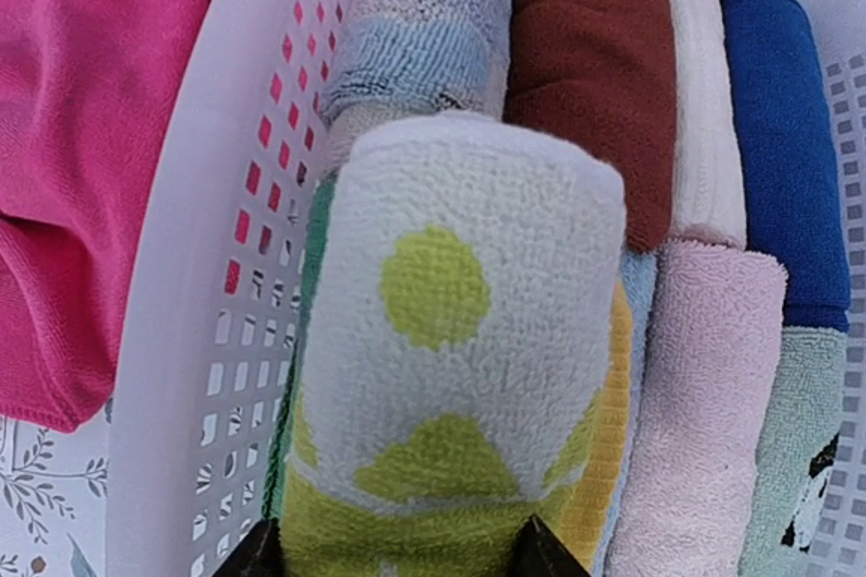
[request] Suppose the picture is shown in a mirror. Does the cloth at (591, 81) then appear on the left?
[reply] Yes
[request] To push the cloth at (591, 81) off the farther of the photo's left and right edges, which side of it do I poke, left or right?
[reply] Right
